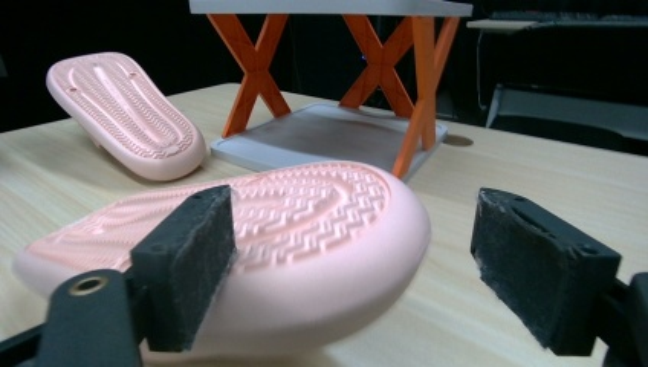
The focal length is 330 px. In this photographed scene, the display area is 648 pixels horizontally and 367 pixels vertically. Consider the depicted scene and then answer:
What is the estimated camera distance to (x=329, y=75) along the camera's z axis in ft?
5.899

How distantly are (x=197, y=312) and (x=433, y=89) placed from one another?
335mm

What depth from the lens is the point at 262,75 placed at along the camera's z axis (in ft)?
1.503

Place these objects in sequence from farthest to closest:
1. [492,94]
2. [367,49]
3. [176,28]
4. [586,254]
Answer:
[492,94] → [176,28] → [367,49] → [586,254]

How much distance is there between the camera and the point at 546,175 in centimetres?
38.2

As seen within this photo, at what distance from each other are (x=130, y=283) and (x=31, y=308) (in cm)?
20.8

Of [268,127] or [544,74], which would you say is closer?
[268,127]

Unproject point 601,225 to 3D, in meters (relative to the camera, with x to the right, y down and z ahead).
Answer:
(0.249, 0.037, 0.294)

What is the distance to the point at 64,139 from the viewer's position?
45.7 cm

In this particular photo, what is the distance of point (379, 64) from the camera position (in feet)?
1.675

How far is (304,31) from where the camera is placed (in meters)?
1.702

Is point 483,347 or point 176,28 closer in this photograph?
point 483,347

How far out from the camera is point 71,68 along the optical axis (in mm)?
409

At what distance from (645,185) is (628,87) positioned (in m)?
0.658

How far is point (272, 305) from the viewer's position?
90 millimetres

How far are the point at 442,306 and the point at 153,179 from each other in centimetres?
29.5

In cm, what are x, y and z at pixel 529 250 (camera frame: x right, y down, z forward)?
(4.7, 1.5, 7.5)
